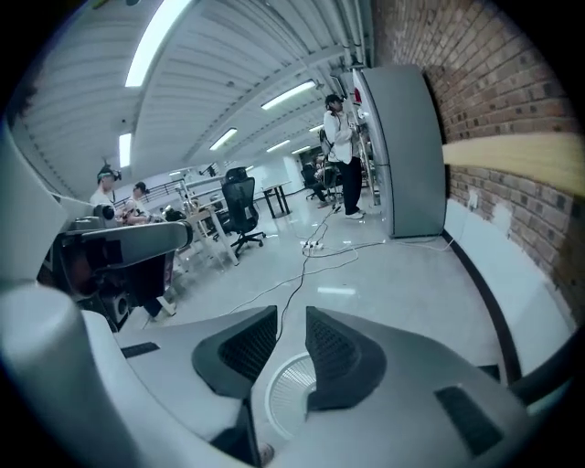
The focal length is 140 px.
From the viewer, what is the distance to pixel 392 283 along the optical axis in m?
0.765

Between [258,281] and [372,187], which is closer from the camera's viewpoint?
[258,281]

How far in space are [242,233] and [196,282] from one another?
3.146 ft

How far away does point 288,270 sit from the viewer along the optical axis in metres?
1.272

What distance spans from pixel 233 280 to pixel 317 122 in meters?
5.344

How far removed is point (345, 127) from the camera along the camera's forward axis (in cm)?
132.5

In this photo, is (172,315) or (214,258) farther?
(214,258)

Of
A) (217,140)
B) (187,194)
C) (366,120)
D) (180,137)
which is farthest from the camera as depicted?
(187,194)

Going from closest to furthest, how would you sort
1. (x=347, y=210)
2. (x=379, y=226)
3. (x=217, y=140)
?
(x=379, y=226), (x=347, y=210), (x=217, y=140)

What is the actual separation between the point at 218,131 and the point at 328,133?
3188 millimetres

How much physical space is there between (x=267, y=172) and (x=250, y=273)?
431.4 centimetres

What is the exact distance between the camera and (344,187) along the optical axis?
178.0 cm

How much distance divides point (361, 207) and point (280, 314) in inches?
85.35

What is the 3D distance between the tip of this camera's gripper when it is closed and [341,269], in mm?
1047

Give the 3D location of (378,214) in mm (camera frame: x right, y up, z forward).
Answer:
(1229, 360, 1790)

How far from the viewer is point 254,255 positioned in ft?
5.815

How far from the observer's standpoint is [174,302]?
1264 mm

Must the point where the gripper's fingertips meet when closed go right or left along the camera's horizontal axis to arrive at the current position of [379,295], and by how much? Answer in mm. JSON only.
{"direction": "right", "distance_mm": 533}

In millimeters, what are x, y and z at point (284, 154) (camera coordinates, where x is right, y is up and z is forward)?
(-306, 3060, 4555)

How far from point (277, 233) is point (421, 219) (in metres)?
1.926

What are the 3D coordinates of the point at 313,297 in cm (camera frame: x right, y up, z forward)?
(13.5, -39.4, 89.4)

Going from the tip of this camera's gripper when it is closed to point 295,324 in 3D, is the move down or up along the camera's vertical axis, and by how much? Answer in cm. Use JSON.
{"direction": "down", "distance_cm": 44.8}

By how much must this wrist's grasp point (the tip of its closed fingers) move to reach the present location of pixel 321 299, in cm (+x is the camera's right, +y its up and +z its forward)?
(19.1, -34.1, 75.3)

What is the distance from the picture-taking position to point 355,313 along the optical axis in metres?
0.691

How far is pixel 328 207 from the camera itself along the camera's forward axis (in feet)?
9.485

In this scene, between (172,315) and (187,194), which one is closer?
(172,315)

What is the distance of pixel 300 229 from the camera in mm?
2136
